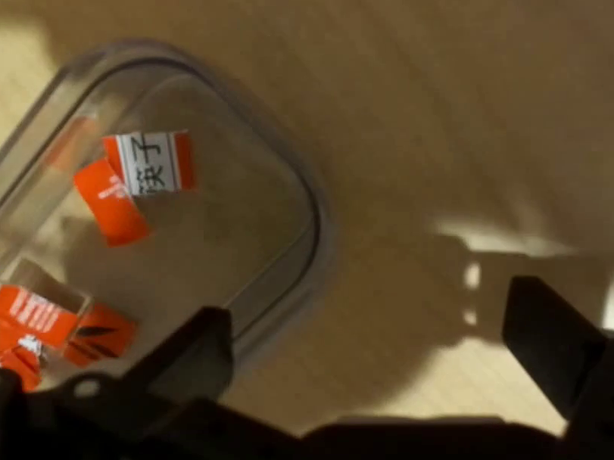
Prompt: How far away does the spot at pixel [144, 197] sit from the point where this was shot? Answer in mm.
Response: 196 mm or so.

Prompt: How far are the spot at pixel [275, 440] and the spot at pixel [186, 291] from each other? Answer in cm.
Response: 12.3 cm

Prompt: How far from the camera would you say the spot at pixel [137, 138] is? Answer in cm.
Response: Roughly 19.2 cm from the viewpoint.

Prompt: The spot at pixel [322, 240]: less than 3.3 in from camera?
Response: No

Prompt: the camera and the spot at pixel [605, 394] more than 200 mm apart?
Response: No

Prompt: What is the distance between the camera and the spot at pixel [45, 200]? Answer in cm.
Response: Estimated at 20.3 cm.

